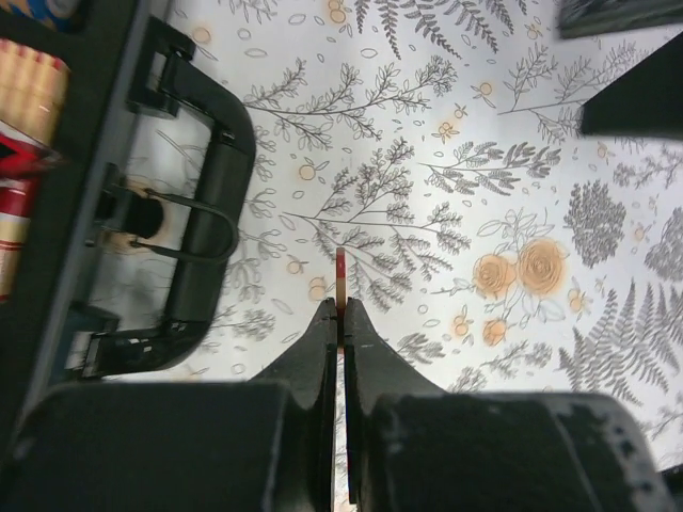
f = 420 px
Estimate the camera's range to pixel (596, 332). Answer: I'd say 31.1 cm.
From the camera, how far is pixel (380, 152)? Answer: Close to 25.3 cm.
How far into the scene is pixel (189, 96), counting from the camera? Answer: Depth: 18.2 cm.
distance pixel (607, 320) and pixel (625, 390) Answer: They're about 6.0 cm apart.
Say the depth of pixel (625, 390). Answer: Maybe 32.2 cm.
